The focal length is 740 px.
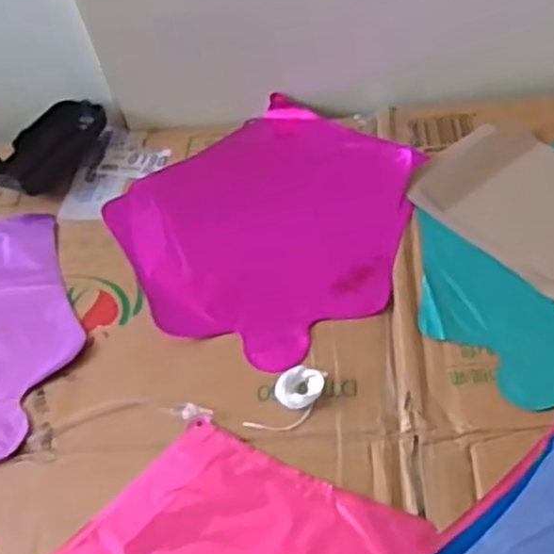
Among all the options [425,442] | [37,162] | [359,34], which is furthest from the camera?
[359,34]

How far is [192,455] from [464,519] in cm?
16.7

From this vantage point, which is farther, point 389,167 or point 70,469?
point 389,167

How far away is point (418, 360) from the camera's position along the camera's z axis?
0.469 m

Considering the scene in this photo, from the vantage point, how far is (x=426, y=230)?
543mm

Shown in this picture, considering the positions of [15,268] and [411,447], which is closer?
[411,447]

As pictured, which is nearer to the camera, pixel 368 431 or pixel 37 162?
pixel 368 431

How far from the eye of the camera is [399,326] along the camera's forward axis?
0.490 meters

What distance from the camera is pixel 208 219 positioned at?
60.5 cm

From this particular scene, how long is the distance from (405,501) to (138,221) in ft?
1.049

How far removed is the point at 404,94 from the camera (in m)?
0.664

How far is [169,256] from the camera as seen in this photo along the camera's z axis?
1.892 feet

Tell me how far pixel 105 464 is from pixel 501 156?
377 mm

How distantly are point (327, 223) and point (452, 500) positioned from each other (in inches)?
9.69

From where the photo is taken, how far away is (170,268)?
566mm

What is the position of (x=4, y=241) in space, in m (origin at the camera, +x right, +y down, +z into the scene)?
(-0.213, -0.027, 0.609)

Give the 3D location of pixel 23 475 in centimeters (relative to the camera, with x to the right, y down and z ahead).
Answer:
(-15.3, 12.1, 46.3)

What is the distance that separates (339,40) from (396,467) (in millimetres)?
481

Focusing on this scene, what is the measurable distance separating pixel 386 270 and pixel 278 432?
0.484 feet

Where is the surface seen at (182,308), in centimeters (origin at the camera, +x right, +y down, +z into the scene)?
(-6.5, 2.3, 52.6)

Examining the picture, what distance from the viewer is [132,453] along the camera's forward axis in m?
0.460

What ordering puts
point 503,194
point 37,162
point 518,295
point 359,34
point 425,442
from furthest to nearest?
point 359,34 → point 37,162 → point 503,194 → point 518,295 → point 425,442

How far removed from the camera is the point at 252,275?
0.547 metres
